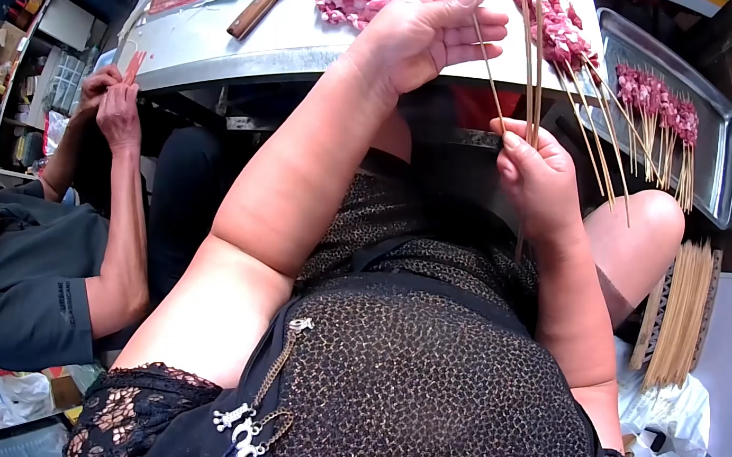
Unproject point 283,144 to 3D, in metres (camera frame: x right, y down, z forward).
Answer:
(-0.068, -0.068, 0.254)

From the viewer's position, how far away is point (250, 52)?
370mm

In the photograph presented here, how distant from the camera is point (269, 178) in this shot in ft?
0.824

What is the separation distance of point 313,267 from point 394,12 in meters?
0.321

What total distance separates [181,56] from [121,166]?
203 mm

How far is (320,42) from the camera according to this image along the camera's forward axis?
34.6 centimetres

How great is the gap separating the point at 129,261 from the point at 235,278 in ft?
0.907

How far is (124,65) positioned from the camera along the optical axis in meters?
0.447

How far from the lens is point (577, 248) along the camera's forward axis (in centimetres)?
25.7

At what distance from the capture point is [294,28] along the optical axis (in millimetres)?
357

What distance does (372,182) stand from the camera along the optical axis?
43.5cm

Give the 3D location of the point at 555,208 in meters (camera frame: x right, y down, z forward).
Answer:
(0.171, -0.016, 0.258)

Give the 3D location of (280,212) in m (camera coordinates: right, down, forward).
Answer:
(-0.069, -0.012, 0.255)

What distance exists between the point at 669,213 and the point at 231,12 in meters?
0.668

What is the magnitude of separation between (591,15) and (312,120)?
1.200ft

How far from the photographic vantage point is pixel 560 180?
254 millimetres

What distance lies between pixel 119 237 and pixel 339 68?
15.45 inches

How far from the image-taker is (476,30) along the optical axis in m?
0.234
